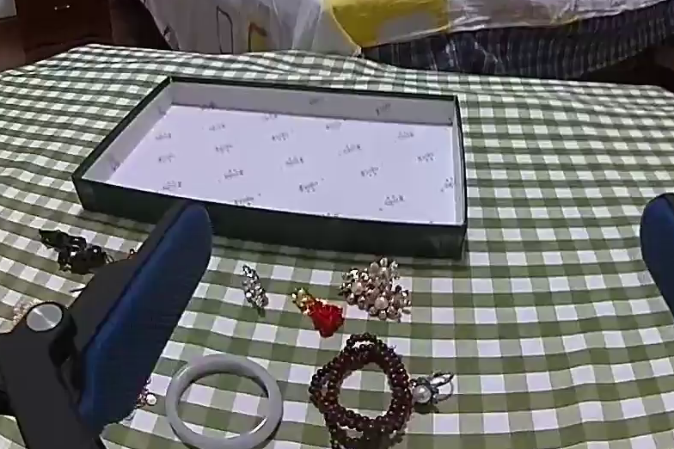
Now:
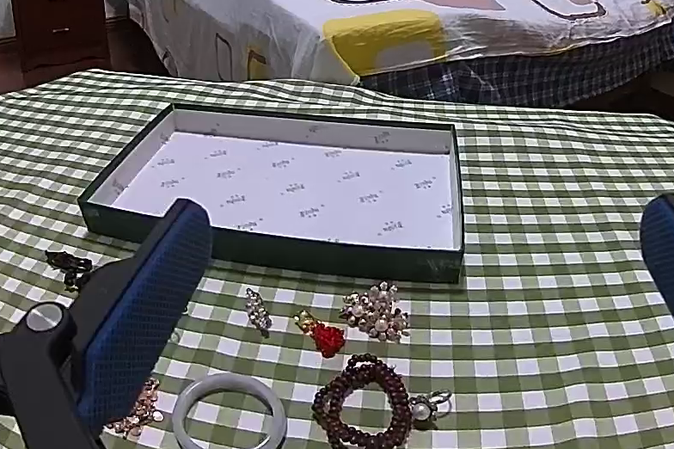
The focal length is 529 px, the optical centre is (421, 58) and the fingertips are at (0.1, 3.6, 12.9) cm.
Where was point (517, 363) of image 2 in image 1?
[522, 343]
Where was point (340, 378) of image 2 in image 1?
[338, 358]
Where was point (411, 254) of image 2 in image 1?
[412, 229]
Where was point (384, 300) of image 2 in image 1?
[384, 277]
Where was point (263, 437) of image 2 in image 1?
[259, 421]
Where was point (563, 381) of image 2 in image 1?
[569, 362]
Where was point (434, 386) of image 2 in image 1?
[435, 367]
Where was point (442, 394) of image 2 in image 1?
[444, 376]
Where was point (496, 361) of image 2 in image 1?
[500, 341]
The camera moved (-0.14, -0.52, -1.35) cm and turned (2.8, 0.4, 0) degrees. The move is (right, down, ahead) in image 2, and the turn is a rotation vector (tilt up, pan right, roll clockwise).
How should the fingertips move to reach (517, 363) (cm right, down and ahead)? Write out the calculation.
In image 1: (522, 343)
Lens distortion: too large to triangulate
Depth ≈ 30.4 cm
Right of the camera ≈ 6.4 cm
Down from the camera ≈ 20.2 cm
Offset = (right, down, depth) - fingertips = (6.4, 20.2, 30.4) - (0.1, 3.6, 12.9) = (6.3, 16.6, 17.5) cm
Is that point where the fingertips would close? no
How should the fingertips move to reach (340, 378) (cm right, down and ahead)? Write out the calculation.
In image 1: (338, 358)
Lens distortion: too large to triangulate
Depth ≈ 27.7 cm
Right of the camera ≈ -4.9 cm
Down from the camera ≈ 19.4 cm
Offset = (right, down, depth) - fingertips = (-4.9, 19.4, 27.7) - (0.1, 3.6, 12.9) = (-5.0, 15.8, 14.8) cm
Is that point where the fingertips would close? no
